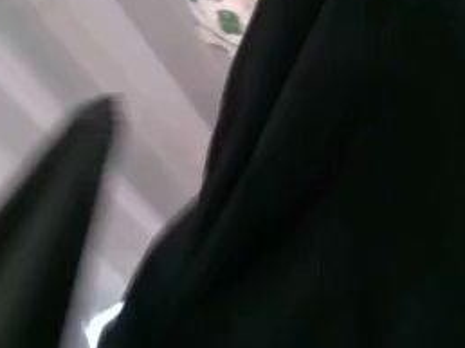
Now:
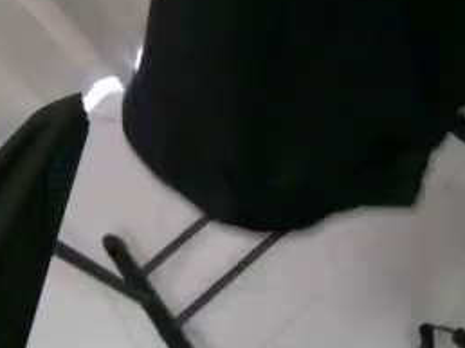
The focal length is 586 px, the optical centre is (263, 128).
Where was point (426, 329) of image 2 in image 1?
out of view
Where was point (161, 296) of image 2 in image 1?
out of view
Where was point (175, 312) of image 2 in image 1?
out of view
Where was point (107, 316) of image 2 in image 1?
out of view
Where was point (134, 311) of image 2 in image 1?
out of view
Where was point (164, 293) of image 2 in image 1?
out of view
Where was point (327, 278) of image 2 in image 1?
out of view
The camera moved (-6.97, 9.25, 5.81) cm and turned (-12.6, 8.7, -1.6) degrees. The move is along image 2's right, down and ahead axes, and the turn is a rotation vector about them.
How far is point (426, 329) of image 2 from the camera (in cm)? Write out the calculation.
Same point in image 1: out of view, so can't triangulate
Depth by eye ≈ 101.7 cm
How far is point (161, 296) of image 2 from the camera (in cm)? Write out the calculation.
Same point in image 1: out of view, so can't triangulate
Depth by eye ≈ 119.9 cm
